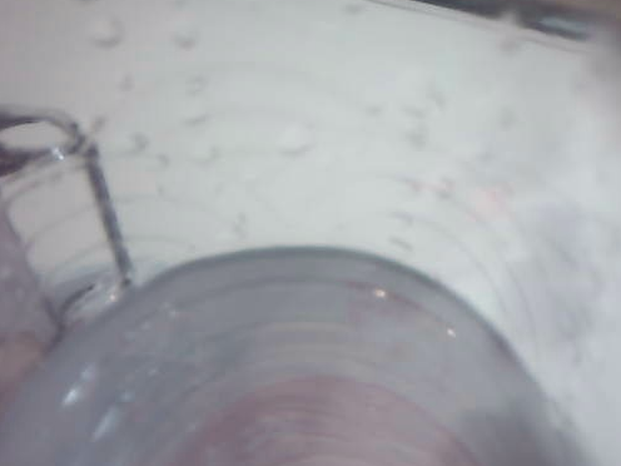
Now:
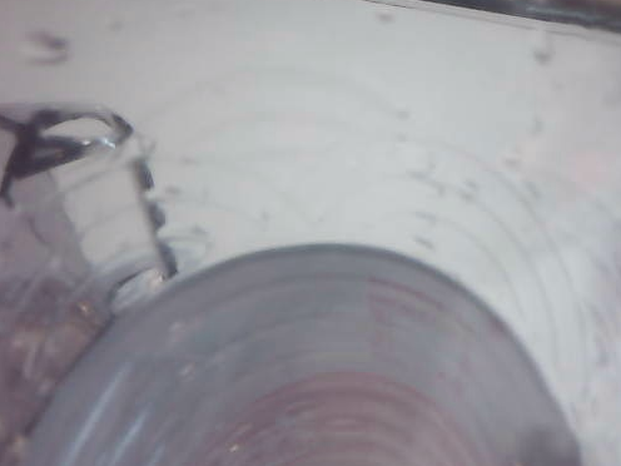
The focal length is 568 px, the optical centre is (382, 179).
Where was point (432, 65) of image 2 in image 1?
[433, 75]
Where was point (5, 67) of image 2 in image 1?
[3, 49]
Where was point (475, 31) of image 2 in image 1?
[482, 41]
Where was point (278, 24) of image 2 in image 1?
[282, 21]
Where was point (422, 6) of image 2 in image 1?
[431, 11]
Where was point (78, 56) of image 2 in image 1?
[76, 43]
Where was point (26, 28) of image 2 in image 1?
[30, 10]
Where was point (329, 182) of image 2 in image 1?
[311, 192]
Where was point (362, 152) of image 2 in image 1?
[349, 162]
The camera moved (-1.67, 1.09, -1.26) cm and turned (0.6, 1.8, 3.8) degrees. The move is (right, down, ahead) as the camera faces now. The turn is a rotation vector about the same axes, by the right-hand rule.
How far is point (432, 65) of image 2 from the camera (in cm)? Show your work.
In image 1: (433, 75)
Lens distortion: small
Without the rotation = (433, 75) rotated by (-0.6, -1.8, -3.8) degrees = (408, 79)
Disparity in x = 408 - 432 = -24 px
Pixels from centre = 408 - 382 = 26 px
Depth = (focal length · move right - pixels from centre · move ahead) / disparity = (568 · (-1.67) - 26 · (-1.26)) / (-24) = (-948.56 - (-32.76)) / (-24) = -915.8 / (-24) = 38.2 cm
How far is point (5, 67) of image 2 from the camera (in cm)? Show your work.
In image 1: (3, 49)
Lens distortion: small
Without the rotation = (3, 49) rotated by (-0.6, -1.8, -3.8) degrees = (-30, 79)
Disparity in x = -30 - 5 = -35 px
Pixels from centre = -30 - 382 = -412 px
Depth = (focal length · move right - pixels from centre · move ahead) / disparity = (568 · (-1.67) - (-412) · (-1.26)) / (-35) = (-948.56 - 519.12) / (-35) = -1467.68 / (-35) = 41.9 cm
